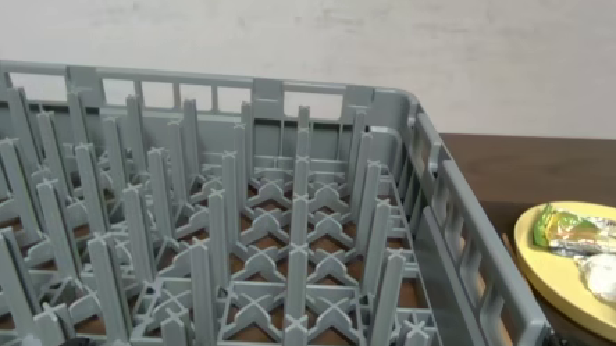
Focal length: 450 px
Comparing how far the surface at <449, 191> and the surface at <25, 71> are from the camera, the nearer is the surface at <449, 191>.
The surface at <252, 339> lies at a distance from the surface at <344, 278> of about 0.085 metres.
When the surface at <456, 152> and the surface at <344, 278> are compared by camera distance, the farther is the surface at <456, 152>.
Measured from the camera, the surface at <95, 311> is 0.300 metres away.
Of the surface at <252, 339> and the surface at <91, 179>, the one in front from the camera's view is the surface at <252, 339>.
